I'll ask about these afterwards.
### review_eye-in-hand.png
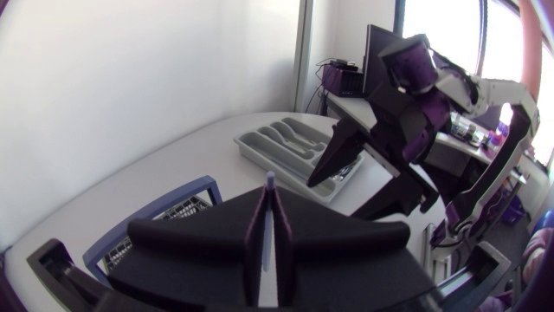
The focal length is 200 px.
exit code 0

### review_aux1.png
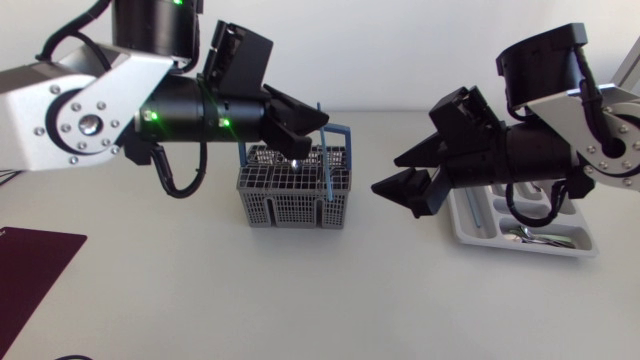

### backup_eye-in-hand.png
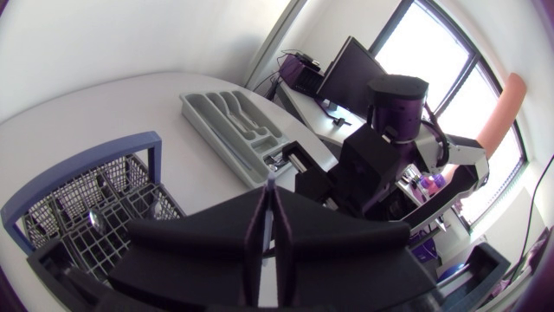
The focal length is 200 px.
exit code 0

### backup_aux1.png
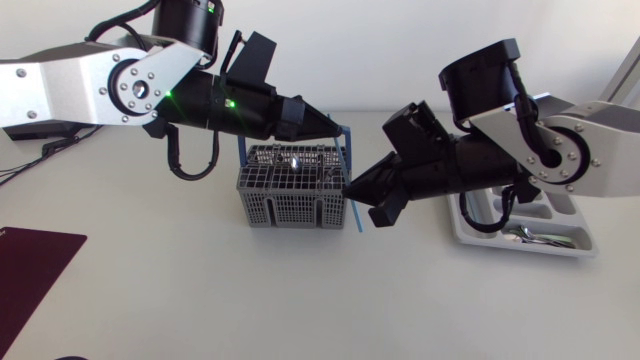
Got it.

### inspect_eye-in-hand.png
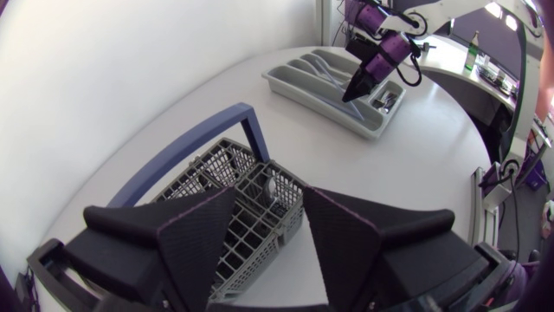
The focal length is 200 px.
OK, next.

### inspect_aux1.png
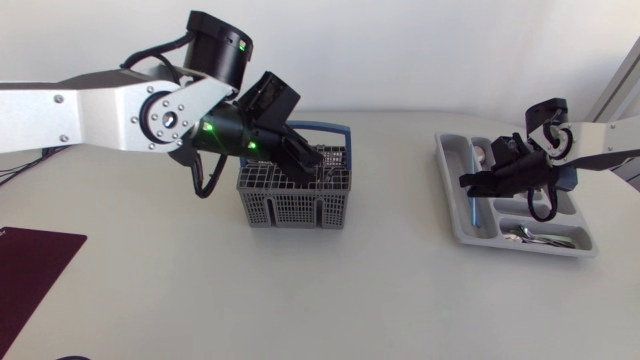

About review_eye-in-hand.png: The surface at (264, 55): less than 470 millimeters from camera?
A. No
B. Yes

A

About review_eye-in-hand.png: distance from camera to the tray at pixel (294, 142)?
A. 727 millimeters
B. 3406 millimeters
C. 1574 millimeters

A

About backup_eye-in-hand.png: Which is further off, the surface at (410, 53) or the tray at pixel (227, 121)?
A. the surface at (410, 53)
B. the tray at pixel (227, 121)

A

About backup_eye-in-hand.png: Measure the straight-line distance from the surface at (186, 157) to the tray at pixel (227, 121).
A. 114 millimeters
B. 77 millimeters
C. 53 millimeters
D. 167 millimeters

D

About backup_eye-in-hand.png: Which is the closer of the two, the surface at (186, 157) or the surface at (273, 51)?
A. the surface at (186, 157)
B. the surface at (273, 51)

A

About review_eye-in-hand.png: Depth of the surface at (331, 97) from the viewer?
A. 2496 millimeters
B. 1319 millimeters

B

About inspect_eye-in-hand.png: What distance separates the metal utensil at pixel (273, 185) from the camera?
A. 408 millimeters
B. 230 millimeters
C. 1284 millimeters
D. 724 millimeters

B

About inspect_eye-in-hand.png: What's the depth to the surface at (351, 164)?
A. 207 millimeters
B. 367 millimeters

B

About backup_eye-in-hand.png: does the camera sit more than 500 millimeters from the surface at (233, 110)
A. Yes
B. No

A

